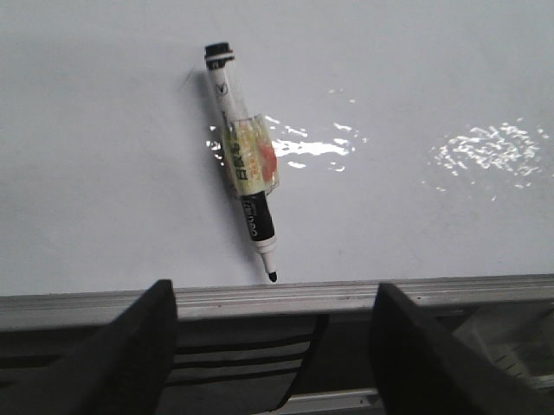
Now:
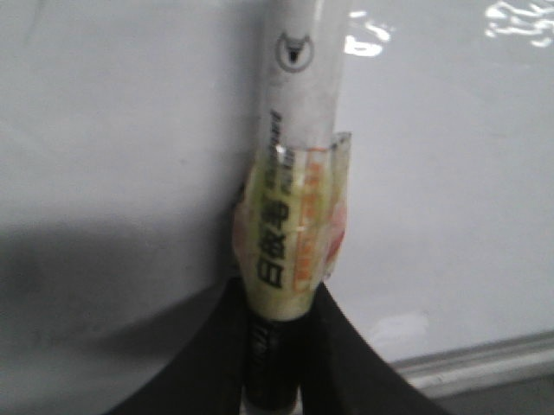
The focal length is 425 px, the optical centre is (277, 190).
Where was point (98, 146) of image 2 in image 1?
[200, 135]
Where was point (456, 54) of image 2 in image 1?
[354, 119]
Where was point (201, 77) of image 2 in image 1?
[248, 113]
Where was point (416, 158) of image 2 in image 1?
[337, 163]
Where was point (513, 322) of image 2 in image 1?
[388, 269]
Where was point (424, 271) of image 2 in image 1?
[339, 225]
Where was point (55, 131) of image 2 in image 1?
[185, 126]
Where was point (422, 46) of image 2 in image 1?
[340, 114]
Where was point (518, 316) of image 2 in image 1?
[390, 265]
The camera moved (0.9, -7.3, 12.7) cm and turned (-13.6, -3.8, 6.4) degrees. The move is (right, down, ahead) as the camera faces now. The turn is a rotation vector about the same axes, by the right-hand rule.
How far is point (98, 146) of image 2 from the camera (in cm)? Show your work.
Match in image 1: (200, 135)
Lens distortion: small
Corrected for the turn = (200, 135) rotated by (13.6, 3.8, -6.4) degrees = (213, 37)
Disparity in x = 213 - 98 = 115 px
Pixels from centre = 213 - 277 = -64 px
Depth = (focal length × move right - pixels from centre × move ahead) / disparity = (425 × 0.9 - (-64) × 12.7) / 115 = (382.5 - (-812.8)) / 115 = 1195.3 / 115 = 10.4 cm
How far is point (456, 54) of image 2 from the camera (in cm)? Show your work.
Match in image 1: (354, 119)
Lens distortion: small
Corrected for the turn = (354, 119) rotated by (13.6, 3.8, -6.4) degrees = (375, -4)
Disparity in x = 375 - 456 = -81 px
Pixels from centre = 375 - 277 = 98 px
Depth = (focal length × move right - pixels from centre × move ahead) / disparity = (425 × 0.9 - 98 × 12.7) / (-81) = (382.5 - 1244.6) / (-81) = -862.1 / (-81) = 10.6 cm
